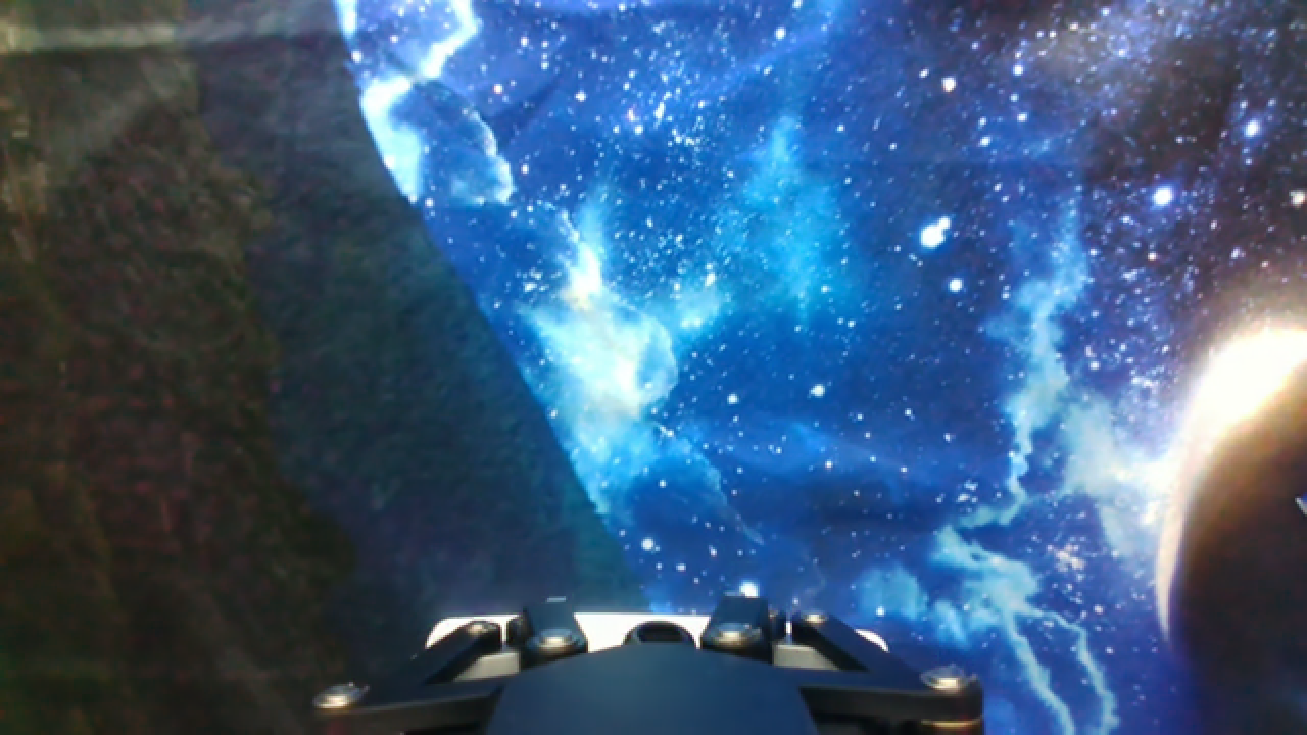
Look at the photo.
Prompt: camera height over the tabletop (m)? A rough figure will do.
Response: 0.30

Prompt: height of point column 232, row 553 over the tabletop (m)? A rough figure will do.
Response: 0.00

